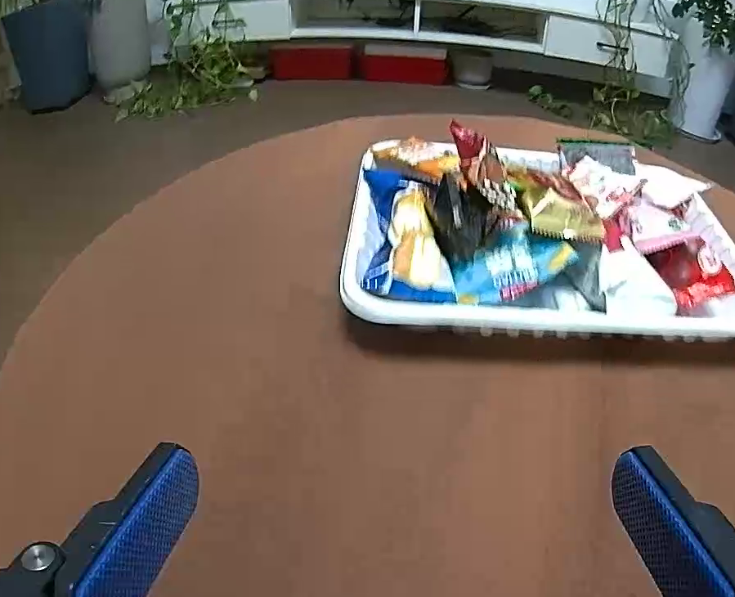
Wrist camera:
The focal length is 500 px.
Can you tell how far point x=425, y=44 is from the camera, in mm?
The depth is 1945 mm.
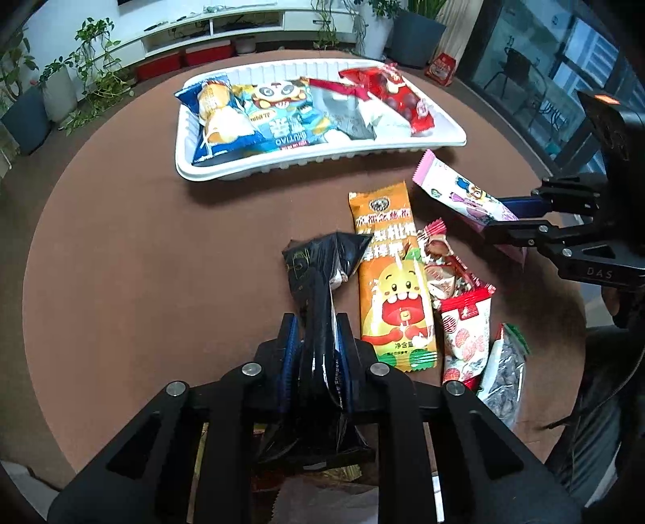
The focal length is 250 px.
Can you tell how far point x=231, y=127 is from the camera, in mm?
The depth is 171 mm.
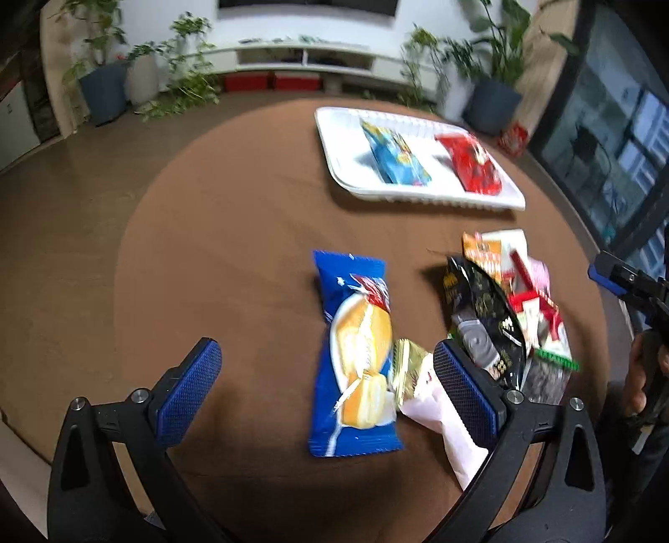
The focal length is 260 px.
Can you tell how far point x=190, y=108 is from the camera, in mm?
The depth is 1495 mm.
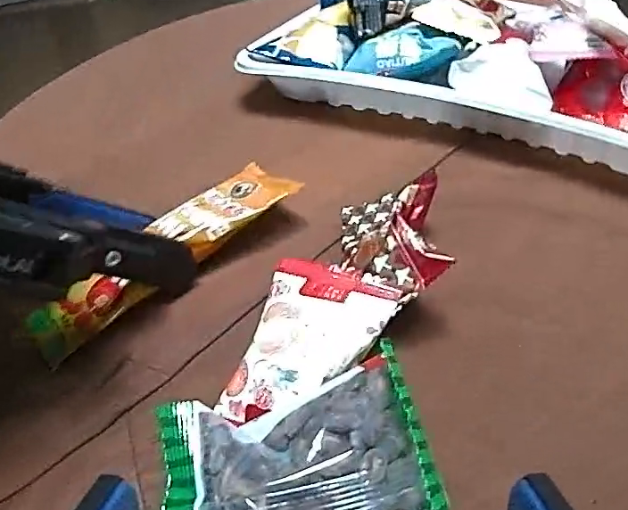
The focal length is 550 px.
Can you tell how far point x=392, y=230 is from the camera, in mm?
The depth is 188 mm.
